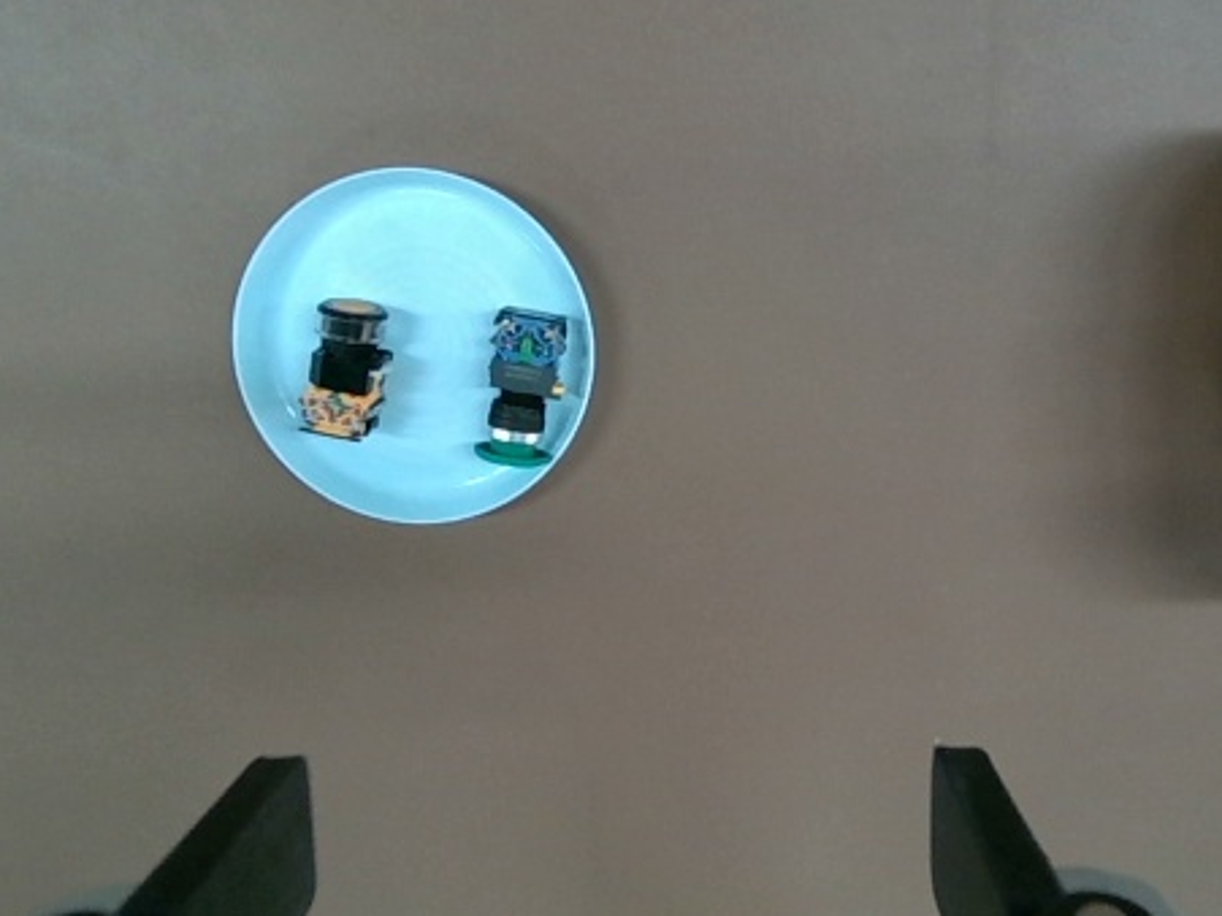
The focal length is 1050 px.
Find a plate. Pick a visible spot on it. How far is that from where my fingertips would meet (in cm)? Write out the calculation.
Where the fingertips would meet: at (628, 771), depth ≈ 16.4 cm
Plate: at (429, 242), depth ≈ 54.0 cm
Forward = object depth − fingertip depth = 54.0 − 16.4 = 37.6 cm
Right of the fingertips ≈ -12.6 cm
Down from the fingertips ≈ -13.0 cm
Straight-line distance = √(forward² + right² + down²) = √(37.6² + (-12.6)² + (-13.0)²) = 41.7 cm
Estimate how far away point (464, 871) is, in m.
0.61
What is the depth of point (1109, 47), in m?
0.52
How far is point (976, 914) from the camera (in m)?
0.12
